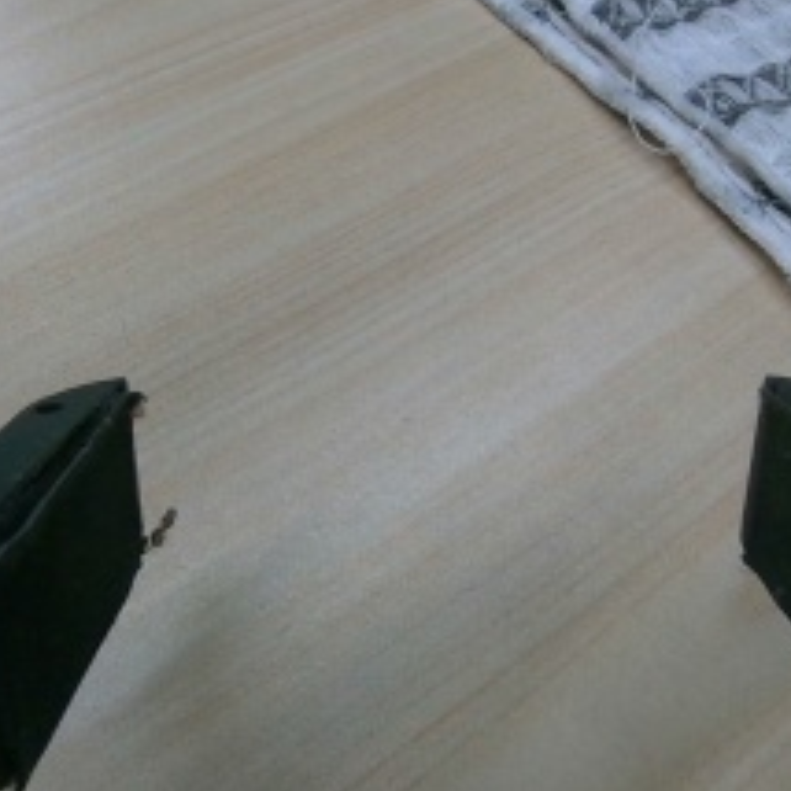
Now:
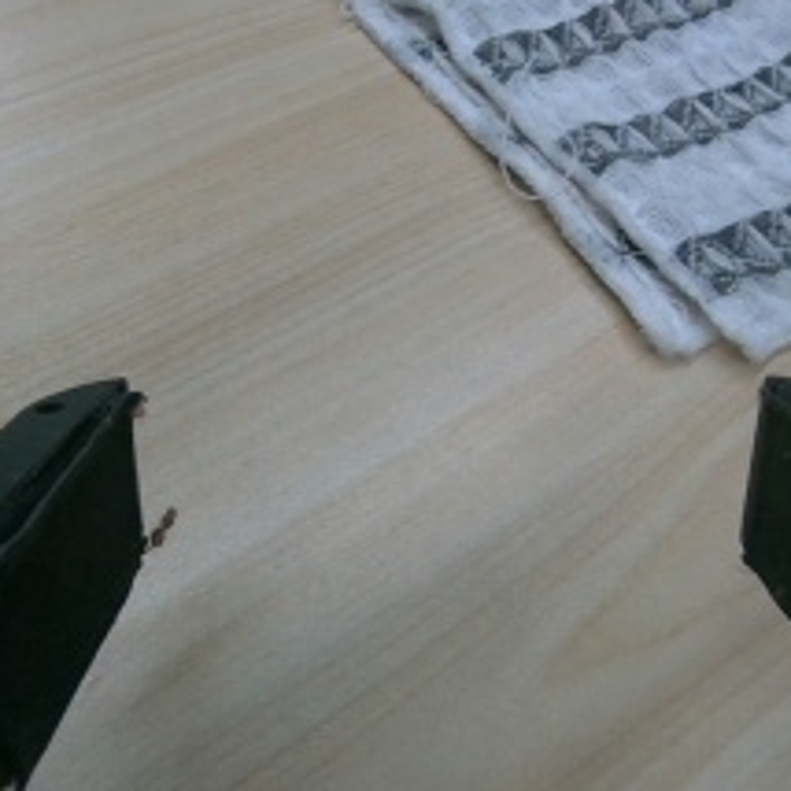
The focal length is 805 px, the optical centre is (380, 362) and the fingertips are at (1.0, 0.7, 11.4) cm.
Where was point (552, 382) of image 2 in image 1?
[702, 332]
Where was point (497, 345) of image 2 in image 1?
[643, 298]
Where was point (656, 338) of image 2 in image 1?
out of view
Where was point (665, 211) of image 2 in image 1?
out of view
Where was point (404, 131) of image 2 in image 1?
[527, 91]
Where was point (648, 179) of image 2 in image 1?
[783, 128]
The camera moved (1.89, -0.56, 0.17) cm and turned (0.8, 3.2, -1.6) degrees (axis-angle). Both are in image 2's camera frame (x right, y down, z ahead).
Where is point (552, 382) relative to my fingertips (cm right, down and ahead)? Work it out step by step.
Match in image 1: (702, 332)
Lens distortion: small
With the camera's turn undone = (702, 332) rotated by (-0.8, -3.2, 1.6) degrees = (651, 352)
Shift in x = 651 - 552 = 99 px
Pixels from centre = 651 - 380 = 271 px
Depth = (focal length * move right - pixels from centre * move ahead) / shift = (805 * 1.89 - 271 * 0.17) / 99 = (1521.45 - 46.07) / 99 = 1475.38 / 99 = 14.9 cm
Right of the camera = (x - centre x) * depth / focal length = (552 - 380) * 14.9 / 805 = 3.2 cm
Down from the camera = (y - centre y) * depth / focal length = (382 - 362) * 14.9 / 805 = 0.4 cm
From the fingertips = (right, down, depth) - fingertips = (3.2, 0.4, 14.9) - (1.0, 0.7, 11.4) = (2.2, -0.3, 3.5) cm
Is that point where the fingertips would close? no
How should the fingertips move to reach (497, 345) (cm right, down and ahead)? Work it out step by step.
Match in image 1: (643, 298)
Lens distortion: small
With the camera's turn undone = (643, 298) rotated by (-0.8, -3.2, 1.6) degrees = (595, 317)
Shift in x = 595 - 497 = 98 px
Pixels from centre = 595 - 380 = 215 px
Depth = (focal length * move right - pixels from centre * move ahead) / shift = (805 * 1.89 - 215 * 0.17) / 98 = (1521.45 - 36.55) / 98 = 1484.9 / 98 = 15.2 cm
Right of the camera = (x - centre x) * depth / focal length = (497 - 380) * 15.2 / 805 = 2.2 cm
Down from the camera = (y - centre y) * depth / focal length = (345 - 362) * 15.2 / 805 = -0.3 cm
From the fingertips = (right, down, depth) - fingertips = (2.2, -0.3, 15.2) - (1.0, 0.7, 11.4) = (1.2, -1.0, 3.8) cm
Is that point where the fingertips would close? no
